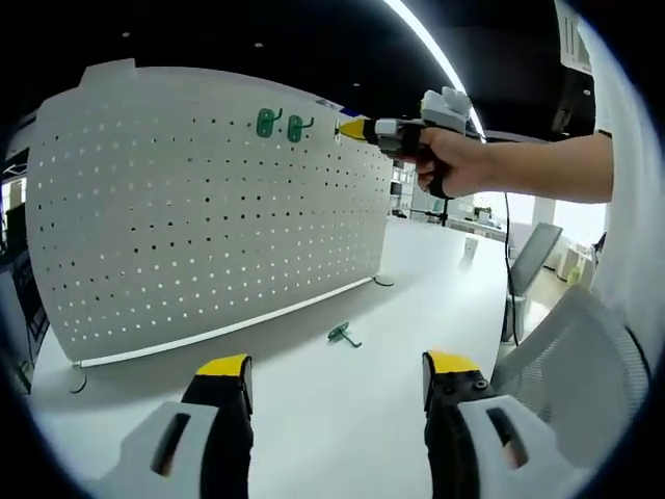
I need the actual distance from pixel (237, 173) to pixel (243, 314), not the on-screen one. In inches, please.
8.5 in
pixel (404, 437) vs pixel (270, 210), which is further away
pixel (270, 210)
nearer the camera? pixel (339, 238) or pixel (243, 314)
pixel (243, 314)
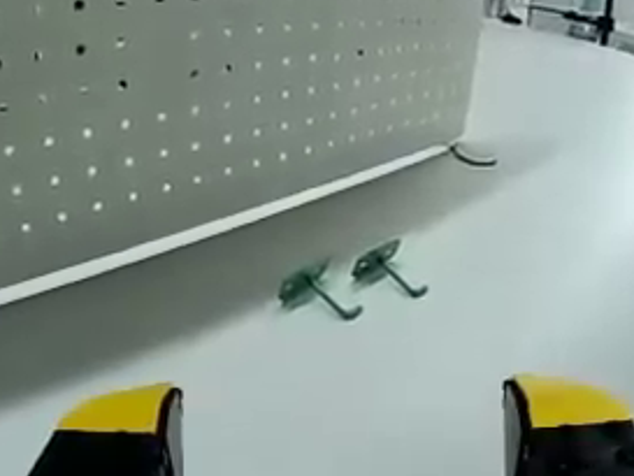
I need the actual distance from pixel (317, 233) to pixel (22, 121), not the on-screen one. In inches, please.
9.2 in
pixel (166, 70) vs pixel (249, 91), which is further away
pixel (249, 91)
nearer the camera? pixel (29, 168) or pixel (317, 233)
pixel (29, 168)
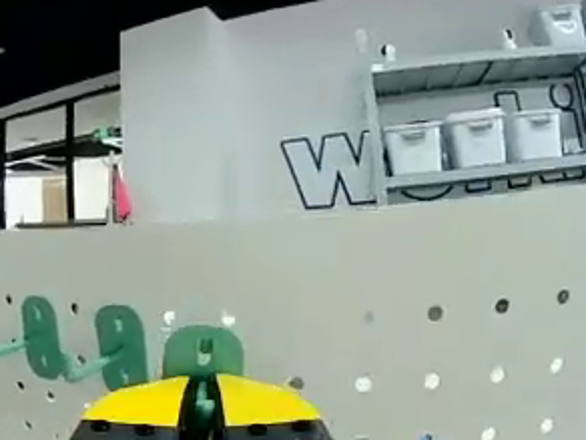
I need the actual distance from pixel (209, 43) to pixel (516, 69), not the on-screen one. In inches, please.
77.4 in
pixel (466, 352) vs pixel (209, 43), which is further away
pixel (209, 43)
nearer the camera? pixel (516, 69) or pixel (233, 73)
pixel (516, 69)
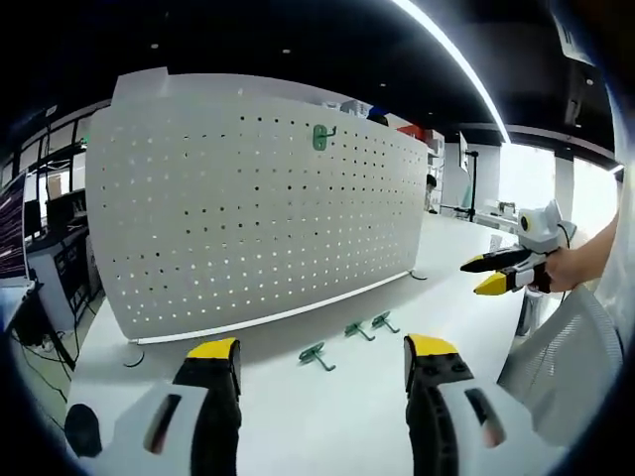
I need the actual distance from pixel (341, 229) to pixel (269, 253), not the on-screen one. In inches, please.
5.6 in
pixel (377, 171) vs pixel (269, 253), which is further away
pixel (377, 171)
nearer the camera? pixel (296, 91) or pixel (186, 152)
pixel (186, 152)
